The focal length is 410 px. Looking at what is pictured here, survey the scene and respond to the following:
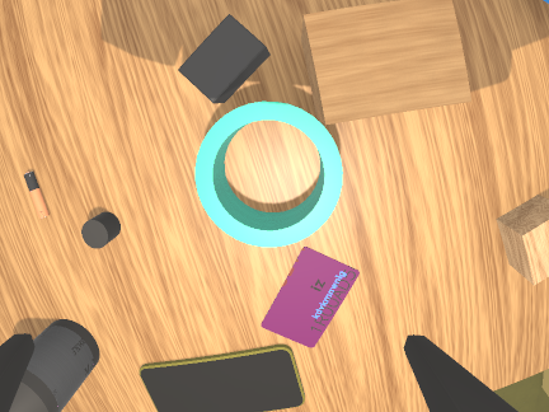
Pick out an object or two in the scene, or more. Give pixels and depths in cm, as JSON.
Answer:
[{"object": "block", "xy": [384, 59], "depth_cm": 21.0}, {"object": "phone", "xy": [225, 384], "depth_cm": 36.7}, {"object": "card", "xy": [309, 298], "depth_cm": 34.8}, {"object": "cap", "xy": [101, 229], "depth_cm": 31.5}, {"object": "cube", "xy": [538, 238], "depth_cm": 27.7}, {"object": "battery", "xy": [36, 195], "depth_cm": 33.0}]

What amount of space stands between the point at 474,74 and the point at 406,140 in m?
0.081

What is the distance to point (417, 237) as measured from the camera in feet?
1.084

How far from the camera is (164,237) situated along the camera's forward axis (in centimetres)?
34.2

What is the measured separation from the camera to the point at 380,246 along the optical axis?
33.4cm

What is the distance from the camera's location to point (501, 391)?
4.663 ft

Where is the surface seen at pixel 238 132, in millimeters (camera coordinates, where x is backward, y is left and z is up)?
(-317, 28, 57)

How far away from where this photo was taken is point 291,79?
12.01 inches

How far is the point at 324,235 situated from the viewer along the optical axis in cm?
33.4

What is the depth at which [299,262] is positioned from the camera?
340 millimetres

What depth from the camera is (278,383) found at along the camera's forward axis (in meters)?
0.363

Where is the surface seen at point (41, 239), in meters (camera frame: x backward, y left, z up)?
(-0.351, 0.224, -0.035)

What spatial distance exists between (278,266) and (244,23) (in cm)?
19.9
